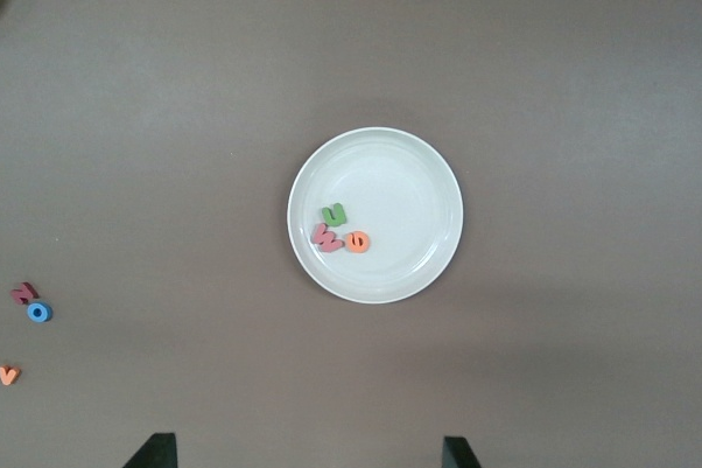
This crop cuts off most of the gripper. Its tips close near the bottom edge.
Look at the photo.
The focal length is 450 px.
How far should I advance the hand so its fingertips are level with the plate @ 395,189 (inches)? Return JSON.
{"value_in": 14.7}
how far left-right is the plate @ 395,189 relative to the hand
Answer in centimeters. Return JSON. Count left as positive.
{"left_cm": -7.5}
